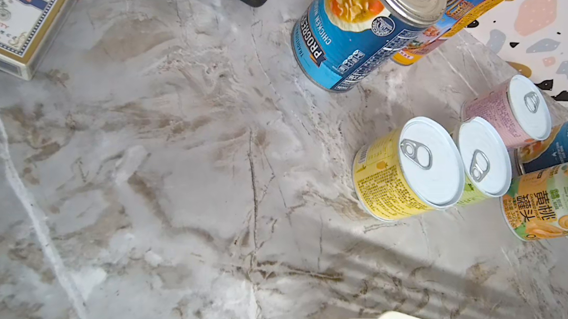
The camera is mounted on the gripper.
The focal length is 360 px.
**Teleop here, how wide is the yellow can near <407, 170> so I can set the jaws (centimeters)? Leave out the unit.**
6.8

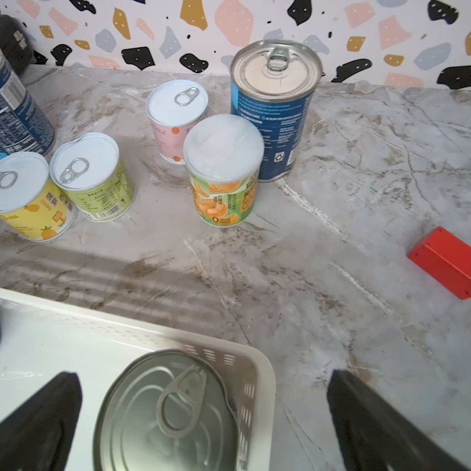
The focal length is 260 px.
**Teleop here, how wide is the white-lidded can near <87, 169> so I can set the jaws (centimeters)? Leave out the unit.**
6.3

